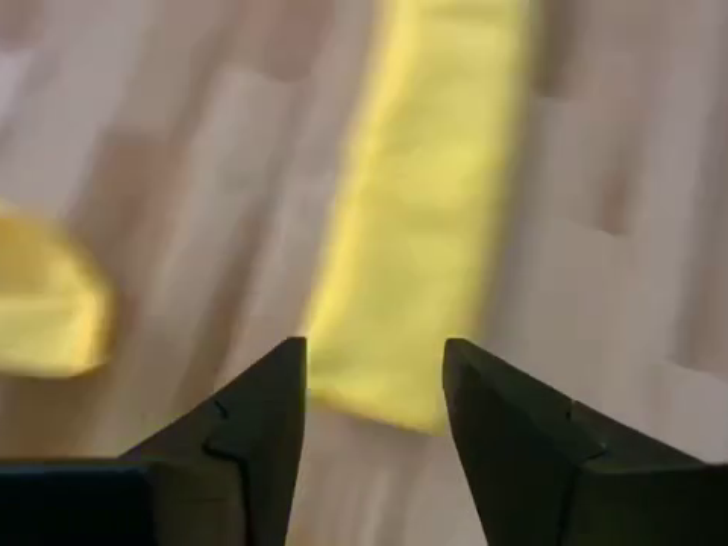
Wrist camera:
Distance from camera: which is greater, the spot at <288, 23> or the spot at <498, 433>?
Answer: The spot at <288, 23>
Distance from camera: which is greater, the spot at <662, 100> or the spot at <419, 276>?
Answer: The spot at <662, 100>
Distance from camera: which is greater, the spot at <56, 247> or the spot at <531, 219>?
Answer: The spot at <531, 219>
